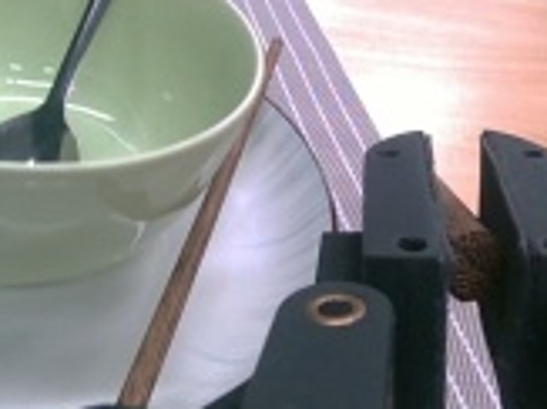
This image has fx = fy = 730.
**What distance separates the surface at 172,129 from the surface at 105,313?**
The distance is about 63 mm.

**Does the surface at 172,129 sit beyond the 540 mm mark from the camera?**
No.

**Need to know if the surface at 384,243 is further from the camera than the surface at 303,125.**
No.

